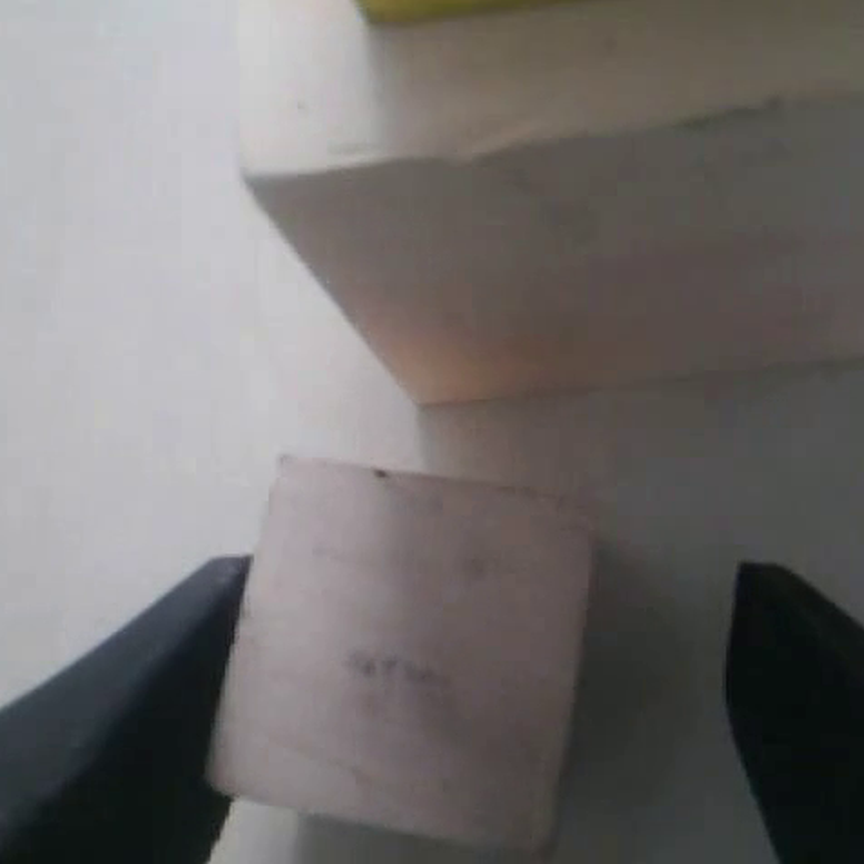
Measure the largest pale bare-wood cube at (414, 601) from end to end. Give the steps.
True size ≈ 3.7 cm
Edge pixels: (376, 824), (436, 479)
Size in pixels = sqrt((436 - 376)^2 + (824 - 479)^2) = 350 px
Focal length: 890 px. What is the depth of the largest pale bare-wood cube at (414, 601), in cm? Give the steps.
Distance = focal length * true size / size in pixels = 890 * 3.7 / 350 = 9.4 cm
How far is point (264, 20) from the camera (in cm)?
8.0
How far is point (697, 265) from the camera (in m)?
0.099
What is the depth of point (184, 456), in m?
0.151
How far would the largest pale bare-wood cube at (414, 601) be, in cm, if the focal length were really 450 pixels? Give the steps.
Distance = focal length * true size / size in pixels = 450 * 3.7 / 350 = 4.8 cm
